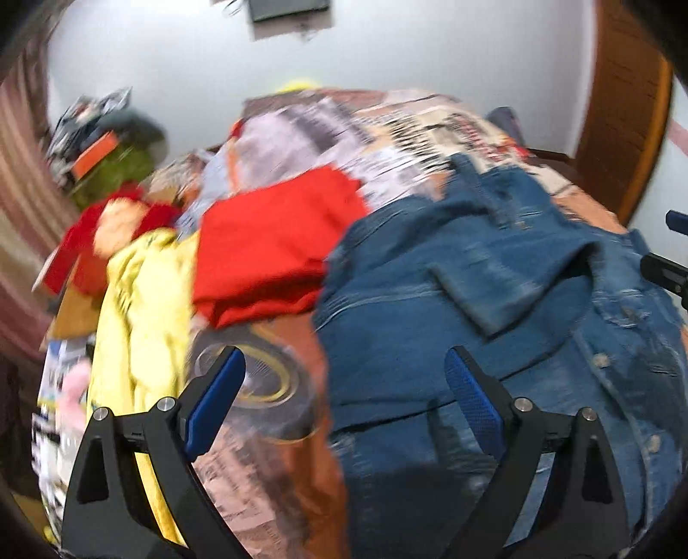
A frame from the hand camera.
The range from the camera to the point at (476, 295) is 191 millimeters.
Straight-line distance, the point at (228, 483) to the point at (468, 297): 264 millimeters.
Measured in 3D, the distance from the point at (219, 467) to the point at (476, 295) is 266 millimeters.
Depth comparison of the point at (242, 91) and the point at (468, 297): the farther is the point at (242, 91).
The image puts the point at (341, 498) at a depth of 170 millimeters.
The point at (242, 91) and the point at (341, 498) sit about 1619 millimeters from each other.
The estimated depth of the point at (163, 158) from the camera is 1284 millimeters.
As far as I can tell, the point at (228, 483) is 164 millimeters from the camera.
